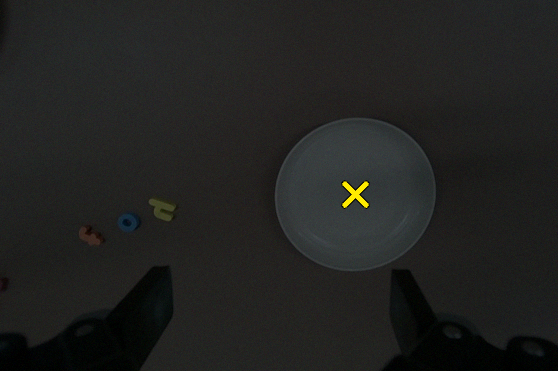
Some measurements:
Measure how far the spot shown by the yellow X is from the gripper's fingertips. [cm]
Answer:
32.0
